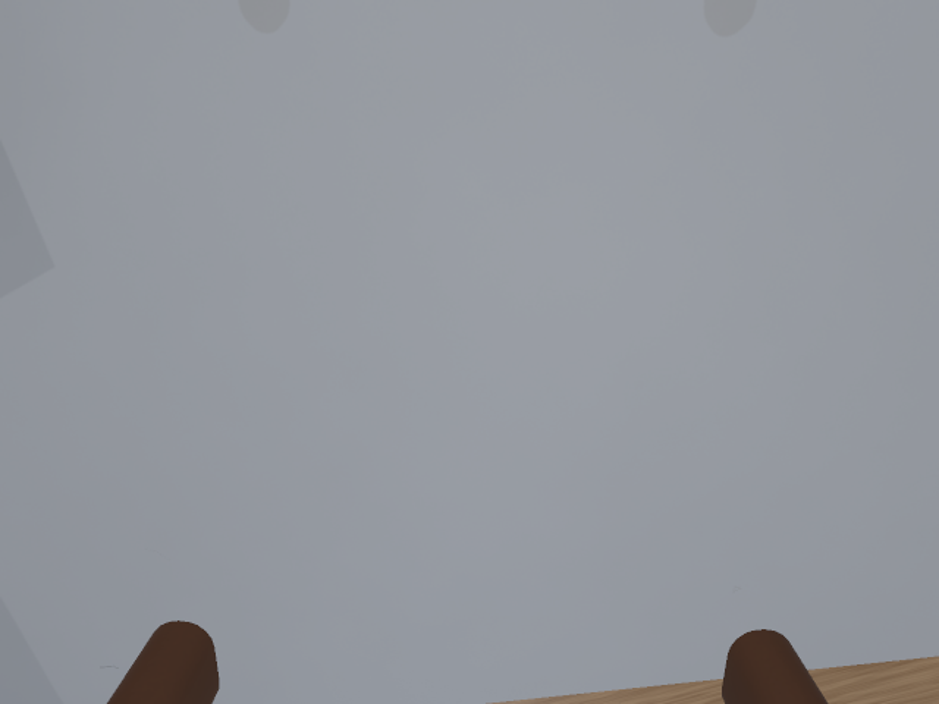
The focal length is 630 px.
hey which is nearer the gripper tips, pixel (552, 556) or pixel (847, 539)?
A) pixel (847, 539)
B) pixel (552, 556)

B

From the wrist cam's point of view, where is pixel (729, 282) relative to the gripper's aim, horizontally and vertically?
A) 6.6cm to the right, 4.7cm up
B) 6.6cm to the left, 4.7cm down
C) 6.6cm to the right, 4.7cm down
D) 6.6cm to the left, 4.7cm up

A

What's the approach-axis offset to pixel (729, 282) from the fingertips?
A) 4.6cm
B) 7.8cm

B

